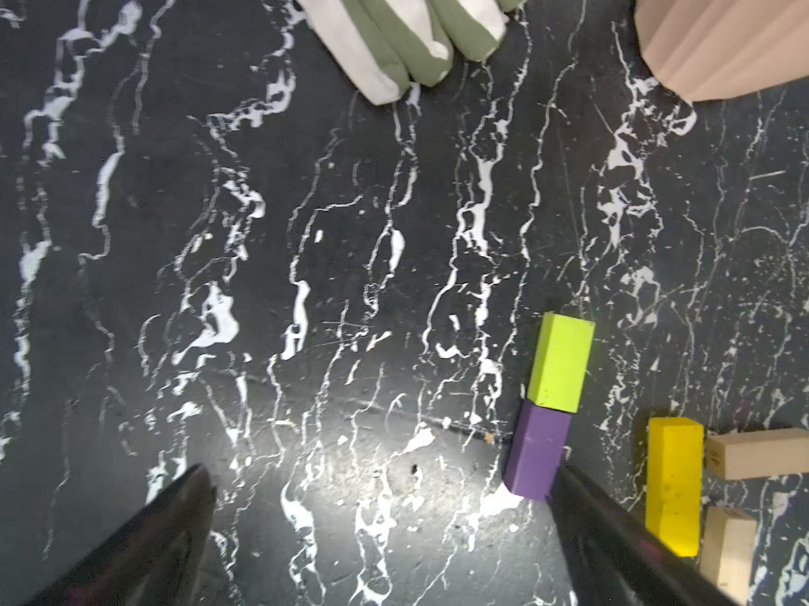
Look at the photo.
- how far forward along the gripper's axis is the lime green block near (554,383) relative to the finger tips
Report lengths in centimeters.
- 12.2 cm more.
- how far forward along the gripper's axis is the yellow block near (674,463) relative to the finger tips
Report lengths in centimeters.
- 10.4 cm more.
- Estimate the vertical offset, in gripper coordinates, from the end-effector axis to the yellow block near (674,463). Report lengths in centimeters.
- Go 12.5 cm down.
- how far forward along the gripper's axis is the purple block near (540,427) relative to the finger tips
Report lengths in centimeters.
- 11.0 cm more.
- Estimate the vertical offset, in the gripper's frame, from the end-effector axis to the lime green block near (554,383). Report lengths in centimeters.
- You'd move 7.2 cm down.
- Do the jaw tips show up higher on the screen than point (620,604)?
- Yes.
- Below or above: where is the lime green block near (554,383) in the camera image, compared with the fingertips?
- In the camera image, the lime green block near (554,383) is above the fingertips.
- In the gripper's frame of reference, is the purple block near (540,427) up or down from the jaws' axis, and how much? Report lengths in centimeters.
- Move 9.7 cm down.
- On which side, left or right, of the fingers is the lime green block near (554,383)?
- Right, I think.
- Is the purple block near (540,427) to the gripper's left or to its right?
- Right, judging by the image.
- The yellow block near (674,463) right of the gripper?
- yes
